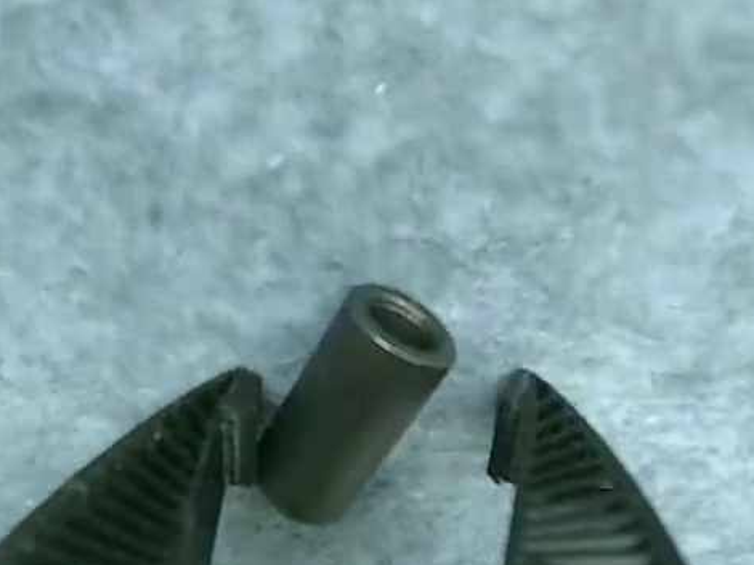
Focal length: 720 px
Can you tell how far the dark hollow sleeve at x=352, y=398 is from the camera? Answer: about 3.9 in
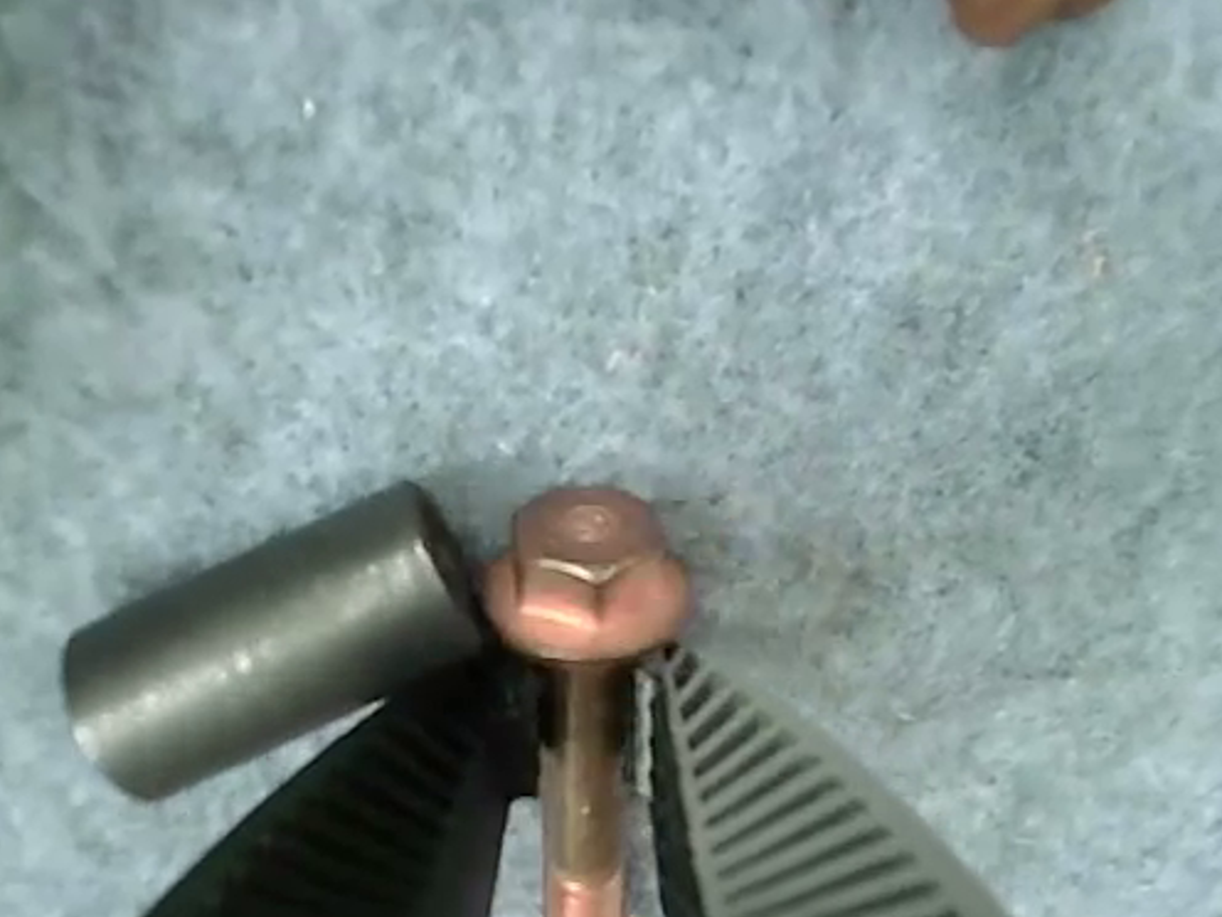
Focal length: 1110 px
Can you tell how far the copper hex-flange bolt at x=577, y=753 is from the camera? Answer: about 4.6 in
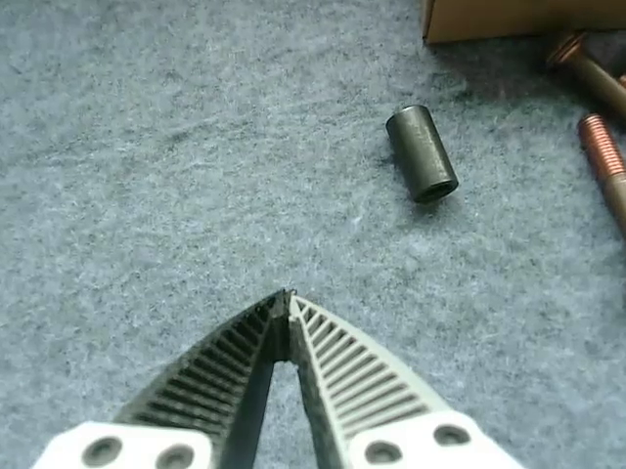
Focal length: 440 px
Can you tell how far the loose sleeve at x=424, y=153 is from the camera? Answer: about 6.5 in
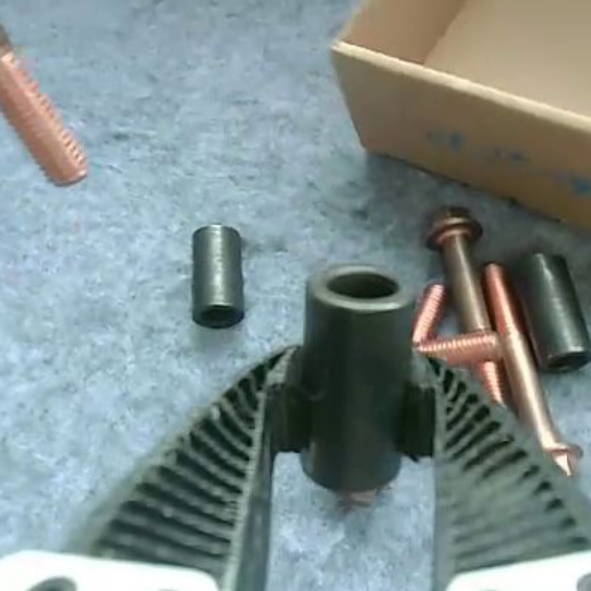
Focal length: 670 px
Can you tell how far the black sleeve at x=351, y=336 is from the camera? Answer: about 4.1 in
